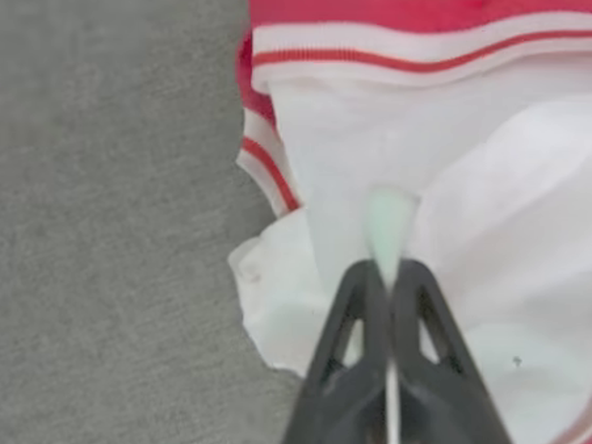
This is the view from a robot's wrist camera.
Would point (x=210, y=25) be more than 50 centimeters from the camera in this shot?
No.
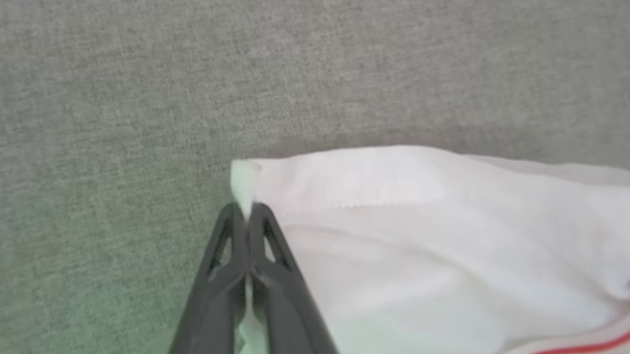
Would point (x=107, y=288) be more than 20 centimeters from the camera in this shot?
No.
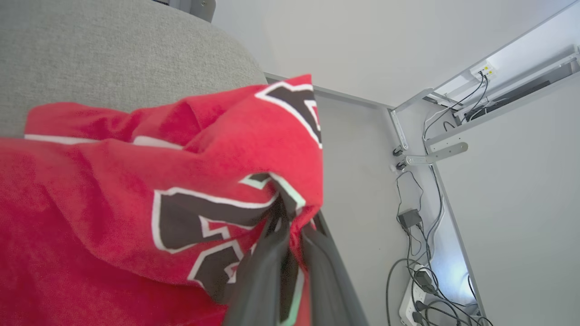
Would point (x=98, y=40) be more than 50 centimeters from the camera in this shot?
No.
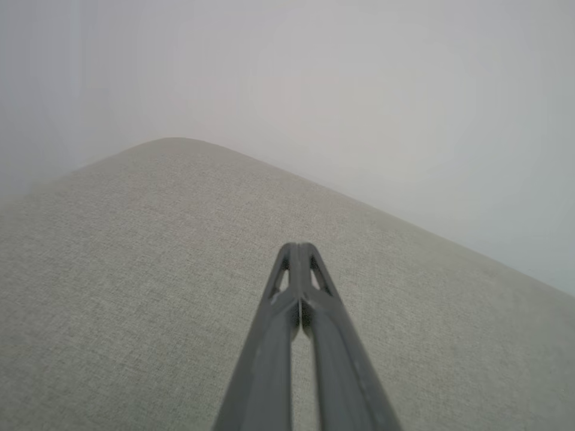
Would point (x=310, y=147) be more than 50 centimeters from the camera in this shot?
Yes.
